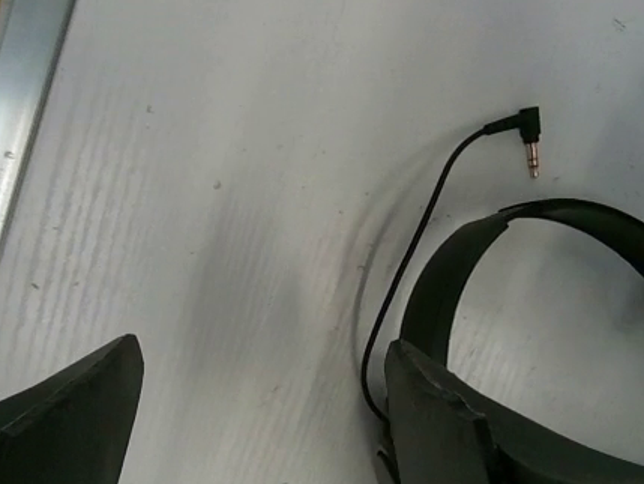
**Question:** Which one is deeper in the image, the spot at pixel x=149, y=469 or the spot at pixel x=568, y=471?
**Answer:** The spot at pixel x=149, y=469 is further.

**Question:** Distance, the spot at pixel x=526, y=90 to the spot at pixel x=568, y=471?
**Answer:** roughly 0.205 m

**Question:** Say the depth of the spot at pixel x=230, y=442.
**Answer:** Estimated at 0.233 m.

**Question:** What depth does the camera see the spot at pixel x=350, y=143 at?
**Answer:** I'd estimate 0.236 m.

